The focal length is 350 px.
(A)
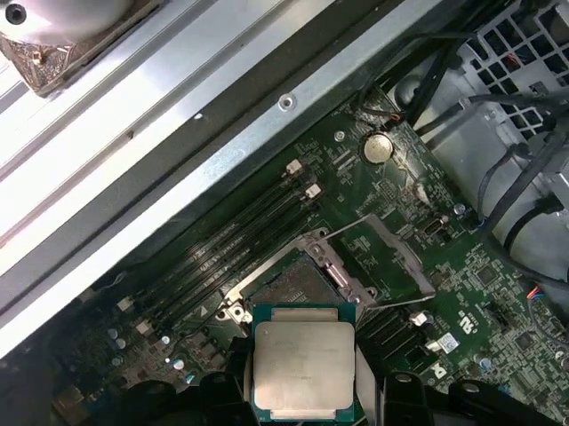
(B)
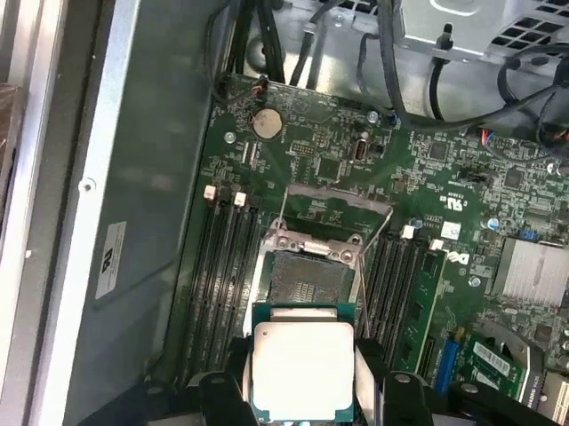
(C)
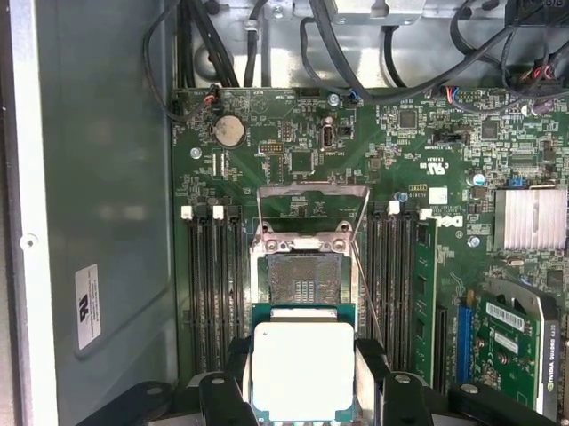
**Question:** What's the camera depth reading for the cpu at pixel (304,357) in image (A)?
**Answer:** It's about 14.4 cm away.

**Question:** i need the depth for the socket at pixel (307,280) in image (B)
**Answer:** The depth is 25.2 cm.

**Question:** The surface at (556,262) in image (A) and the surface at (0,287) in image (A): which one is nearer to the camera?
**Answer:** The surface at (0,287) in image (A), it seems.

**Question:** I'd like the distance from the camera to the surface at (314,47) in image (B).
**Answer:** The depth is 26.0 cm.

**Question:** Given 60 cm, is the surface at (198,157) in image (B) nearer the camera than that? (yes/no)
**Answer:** Yes.

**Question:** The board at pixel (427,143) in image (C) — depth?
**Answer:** Close to 24.7 cm.

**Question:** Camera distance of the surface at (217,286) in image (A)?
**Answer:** The depth is 25.3 cm.

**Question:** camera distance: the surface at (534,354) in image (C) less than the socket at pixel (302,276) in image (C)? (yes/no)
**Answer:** Yes.

